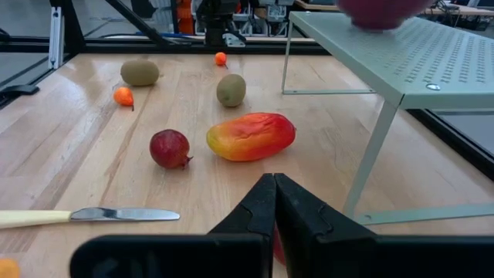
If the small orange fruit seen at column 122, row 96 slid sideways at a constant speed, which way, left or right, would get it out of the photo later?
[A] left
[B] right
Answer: [B]
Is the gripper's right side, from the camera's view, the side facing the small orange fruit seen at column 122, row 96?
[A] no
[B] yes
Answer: [A]
